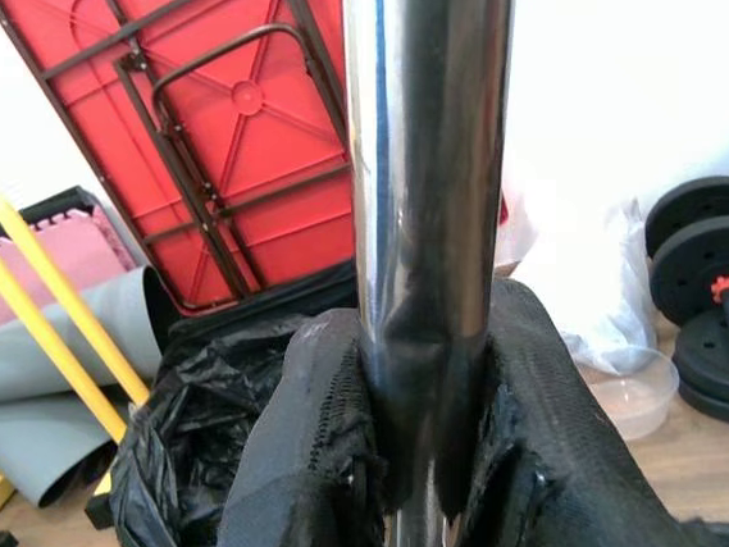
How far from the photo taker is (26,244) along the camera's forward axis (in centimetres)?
104.3

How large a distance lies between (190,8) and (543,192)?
78.4 cm

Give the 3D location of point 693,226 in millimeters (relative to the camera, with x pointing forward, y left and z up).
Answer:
(843, -523, 75)

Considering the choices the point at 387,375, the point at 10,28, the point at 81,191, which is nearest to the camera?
the point at 387,375

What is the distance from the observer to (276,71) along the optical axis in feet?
3.46

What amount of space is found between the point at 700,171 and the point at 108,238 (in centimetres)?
137.4

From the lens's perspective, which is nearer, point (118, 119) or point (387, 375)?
point (387, 375)

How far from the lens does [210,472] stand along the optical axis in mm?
893

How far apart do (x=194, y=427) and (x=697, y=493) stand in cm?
74.3

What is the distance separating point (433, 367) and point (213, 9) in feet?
3.72

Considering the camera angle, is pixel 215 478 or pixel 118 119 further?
pixel 118 119

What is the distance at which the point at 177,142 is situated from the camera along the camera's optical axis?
1.12 m

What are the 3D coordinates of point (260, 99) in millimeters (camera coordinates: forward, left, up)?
(1085, 217, 363)

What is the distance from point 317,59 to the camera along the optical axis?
991 mm

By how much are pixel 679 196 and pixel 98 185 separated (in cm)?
131.6

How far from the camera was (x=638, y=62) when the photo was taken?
39.98 inches

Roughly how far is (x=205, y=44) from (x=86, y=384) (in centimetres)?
78.1

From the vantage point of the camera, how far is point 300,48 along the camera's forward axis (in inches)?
38.91

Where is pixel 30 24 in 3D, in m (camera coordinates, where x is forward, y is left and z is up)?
(1.098, 0.714, 0.531)

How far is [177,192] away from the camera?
1.23m

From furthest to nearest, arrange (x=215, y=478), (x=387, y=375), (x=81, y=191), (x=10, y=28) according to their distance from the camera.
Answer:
(x=81, y=191) > (x=10, y=28) > (x=215, y=478) > (x=387, y=375)

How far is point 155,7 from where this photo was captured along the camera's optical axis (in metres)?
1.04

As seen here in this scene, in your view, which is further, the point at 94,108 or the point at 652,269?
the point at 94,108
